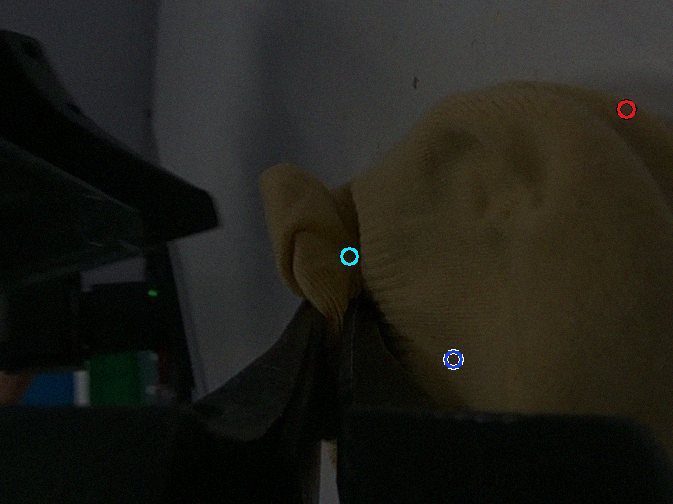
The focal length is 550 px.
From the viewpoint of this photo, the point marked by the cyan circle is 0.129 m away.
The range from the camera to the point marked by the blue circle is 0.108 m.
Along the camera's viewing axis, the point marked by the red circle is 0.072 m out.
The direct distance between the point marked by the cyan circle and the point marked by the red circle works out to 0.071 m.
